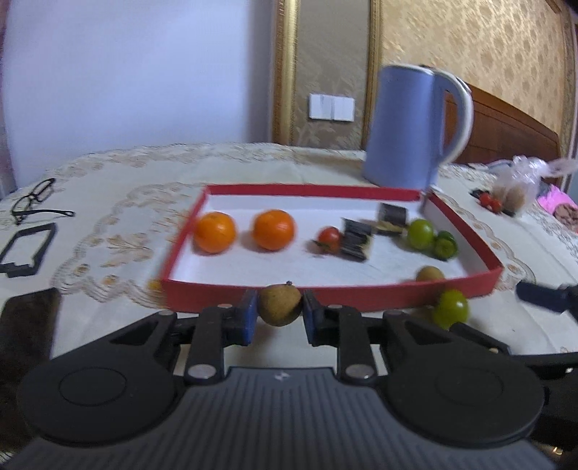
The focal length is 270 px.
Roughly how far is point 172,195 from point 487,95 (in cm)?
154.3

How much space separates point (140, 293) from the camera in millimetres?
210

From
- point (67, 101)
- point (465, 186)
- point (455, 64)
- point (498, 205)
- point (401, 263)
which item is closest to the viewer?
point (401, 263)

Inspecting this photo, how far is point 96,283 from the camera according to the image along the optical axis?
21.3cm

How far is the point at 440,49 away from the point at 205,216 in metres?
1.325

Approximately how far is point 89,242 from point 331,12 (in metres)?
1.012

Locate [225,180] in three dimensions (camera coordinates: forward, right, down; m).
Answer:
(0.457, -0.096, -0.084)

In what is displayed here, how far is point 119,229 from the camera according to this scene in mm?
300

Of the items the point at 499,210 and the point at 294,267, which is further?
the point at 499,210

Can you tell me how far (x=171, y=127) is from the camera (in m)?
0.904

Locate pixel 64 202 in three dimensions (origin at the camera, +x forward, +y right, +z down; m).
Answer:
(0.370, -0.394, -0.048)

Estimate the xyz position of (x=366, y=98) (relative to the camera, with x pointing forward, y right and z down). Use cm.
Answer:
(91.1, 32.6, -49.9)

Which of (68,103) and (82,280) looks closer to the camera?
(82,280)

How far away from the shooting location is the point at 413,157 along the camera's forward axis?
1.372 ft

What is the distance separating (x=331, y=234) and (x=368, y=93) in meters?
0.864

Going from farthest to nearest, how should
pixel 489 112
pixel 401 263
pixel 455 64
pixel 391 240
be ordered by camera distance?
pixel 489 112 > pixel 455 64 > pixel 391 240 > pixel 401 263

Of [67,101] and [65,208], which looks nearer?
[65,208]

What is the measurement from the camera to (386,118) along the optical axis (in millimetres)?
422

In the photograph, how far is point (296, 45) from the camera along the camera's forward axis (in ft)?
2.548

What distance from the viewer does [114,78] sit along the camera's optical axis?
0.756 metres

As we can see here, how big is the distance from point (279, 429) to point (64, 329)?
0.218m

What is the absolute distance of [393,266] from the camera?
0.853ft

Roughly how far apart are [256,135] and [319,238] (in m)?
0.826
